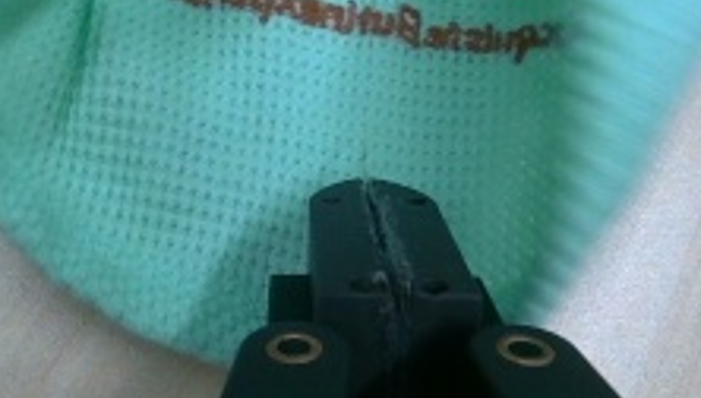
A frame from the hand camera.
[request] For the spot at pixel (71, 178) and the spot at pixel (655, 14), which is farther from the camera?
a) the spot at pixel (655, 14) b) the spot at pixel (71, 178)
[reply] a
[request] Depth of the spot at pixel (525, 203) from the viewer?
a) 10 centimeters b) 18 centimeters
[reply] a
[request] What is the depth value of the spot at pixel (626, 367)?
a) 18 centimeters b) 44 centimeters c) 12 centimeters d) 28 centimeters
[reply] c
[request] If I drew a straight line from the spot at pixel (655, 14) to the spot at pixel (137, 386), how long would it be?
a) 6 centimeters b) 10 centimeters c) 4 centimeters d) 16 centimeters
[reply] b
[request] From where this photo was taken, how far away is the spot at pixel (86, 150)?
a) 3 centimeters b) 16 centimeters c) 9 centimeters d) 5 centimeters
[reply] c
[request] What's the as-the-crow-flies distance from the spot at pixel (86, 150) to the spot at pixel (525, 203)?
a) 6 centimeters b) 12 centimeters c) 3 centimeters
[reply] a
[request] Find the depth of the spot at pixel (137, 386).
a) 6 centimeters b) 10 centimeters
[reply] b
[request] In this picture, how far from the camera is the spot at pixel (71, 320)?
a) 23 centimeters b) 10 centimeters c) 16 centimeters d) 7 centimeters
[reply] b
